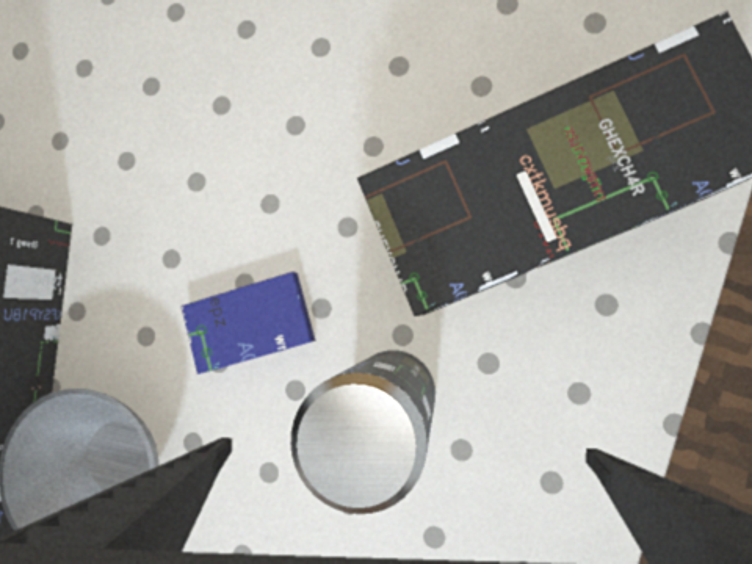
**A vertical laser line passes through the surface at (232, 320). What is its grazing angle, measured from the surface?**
90°

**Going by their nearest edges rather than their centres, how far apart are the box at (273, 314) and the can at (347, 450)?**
3.4 cm

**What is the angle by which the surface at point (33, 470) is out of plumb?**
30°

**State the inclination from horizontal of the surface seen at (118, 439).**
0°

